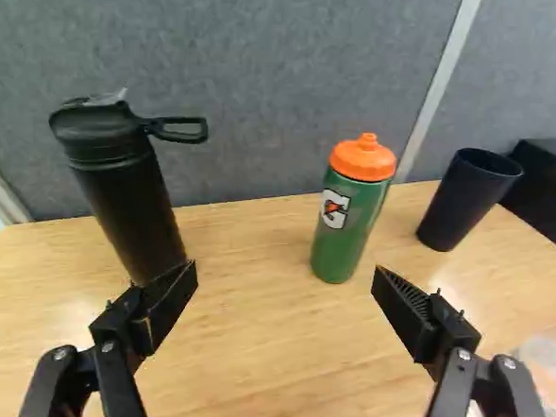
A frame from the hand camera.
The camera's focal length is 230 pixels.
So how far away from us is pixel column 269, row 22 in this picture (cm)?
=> ~35.9 cm
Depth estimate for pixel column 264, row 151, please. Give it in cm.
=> ~48.7 cm
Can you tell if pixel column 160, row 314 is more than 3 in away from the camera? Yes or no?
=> yes
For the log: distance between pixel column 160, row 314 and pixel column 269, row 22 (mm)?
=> ~423 mm
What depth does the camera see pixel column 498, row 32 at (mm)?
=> ~436 mm
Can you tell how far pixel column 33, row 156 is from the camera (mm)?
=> ~397 mm
